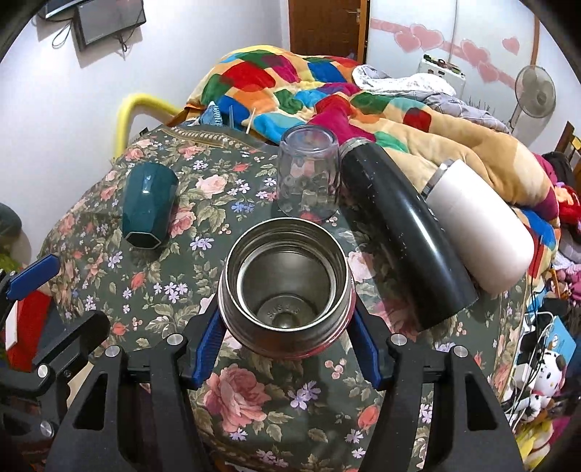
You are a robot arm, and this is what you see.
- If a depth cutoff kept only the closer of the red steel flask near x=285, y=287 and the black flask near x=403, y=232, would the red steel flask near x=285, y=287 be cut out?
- No
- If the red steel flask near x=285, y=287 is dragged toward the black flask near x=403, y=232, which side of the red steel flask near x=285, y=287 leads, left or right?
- Right
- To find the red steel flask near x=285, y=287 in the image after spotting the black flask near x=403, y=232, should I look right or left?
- Left
